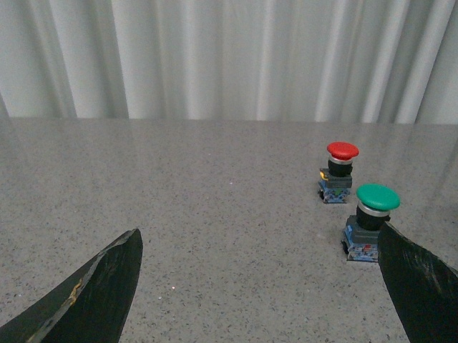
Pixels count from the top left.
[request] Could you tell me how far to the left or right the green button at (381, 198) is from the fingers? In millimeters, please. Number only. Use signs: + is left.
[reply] -133
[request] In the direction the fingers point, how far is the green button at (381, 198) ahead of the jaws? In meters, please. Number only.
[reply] 0.140
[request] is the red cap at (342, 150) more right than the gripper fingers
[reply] yes
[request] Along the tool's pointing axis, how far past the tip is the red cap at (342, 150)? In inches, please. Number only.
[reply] 9.6
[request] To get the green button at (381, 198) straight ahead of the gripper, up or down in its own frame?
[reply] down
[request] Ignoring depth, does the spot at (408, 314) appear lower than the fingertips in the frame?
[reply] yes
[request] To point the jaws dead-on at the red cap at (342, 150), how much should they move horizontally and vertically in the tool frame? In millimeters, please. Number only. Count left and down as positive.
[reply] [-132, 80]
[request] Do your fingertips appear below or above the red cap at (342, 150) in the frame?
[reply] below
